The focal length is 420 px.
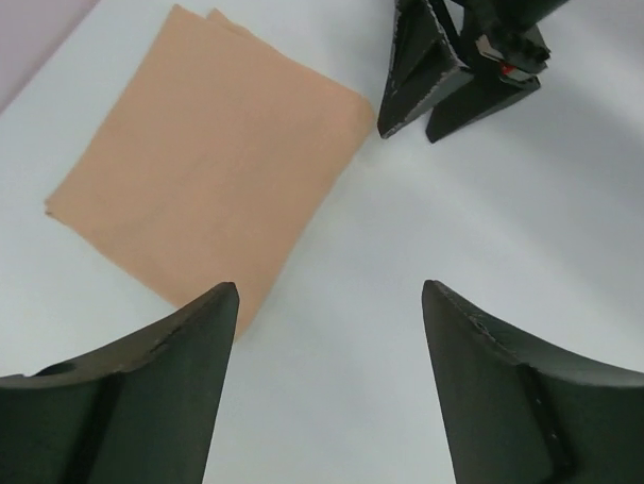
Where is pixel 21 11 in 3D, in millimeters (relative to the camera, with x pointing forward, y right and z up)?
(393, -279, 215)

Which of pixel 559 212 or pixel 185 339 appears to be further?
pixel 559 212

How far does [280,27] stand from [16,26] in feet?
0.821

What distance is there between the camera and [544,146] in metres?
0.319

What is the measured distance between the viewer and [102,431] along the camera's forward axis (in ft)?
0.216

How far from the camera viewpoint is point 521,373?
0.245 ft

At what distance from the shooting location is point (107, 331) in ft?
1.240

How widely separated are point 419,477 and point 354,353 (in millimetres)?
103

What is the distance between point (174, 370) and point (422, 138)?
29.4 centimetres

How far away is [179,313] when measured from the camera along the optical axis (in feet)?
0.375

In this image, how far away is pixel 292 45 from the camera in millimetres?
375

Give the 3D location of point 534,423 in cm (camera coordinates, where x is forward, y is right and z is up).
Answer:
(7.0, 3.6, -3.1)

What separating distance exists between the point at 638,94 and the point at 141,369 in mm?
385

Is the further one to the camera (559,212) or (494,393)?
(559,212)

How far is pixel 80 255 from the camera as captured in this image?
394 mm

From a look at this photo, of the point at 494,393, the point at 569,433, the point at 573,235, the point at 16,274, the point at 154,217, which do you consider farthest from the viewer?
the point at 16,274

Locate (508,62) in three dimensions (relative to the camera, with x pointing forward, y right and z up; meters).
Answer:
(0.244, 0.112, 0.108)

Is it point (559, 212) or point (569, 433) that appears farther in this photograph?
point (559, 212)

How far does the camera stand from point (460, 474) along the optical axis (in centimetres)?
11.1

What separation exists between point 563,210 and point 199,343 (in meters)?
0.300

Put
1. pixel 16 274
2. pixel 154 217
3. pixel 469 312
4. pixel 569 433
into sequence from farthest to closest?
pixel 16 274
pixel 154 217
pixel 469 312
pixel 569 433

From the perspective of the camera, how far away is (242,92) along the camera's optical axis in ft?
1.163

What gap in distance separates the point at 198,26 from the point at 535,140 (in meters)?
0.310
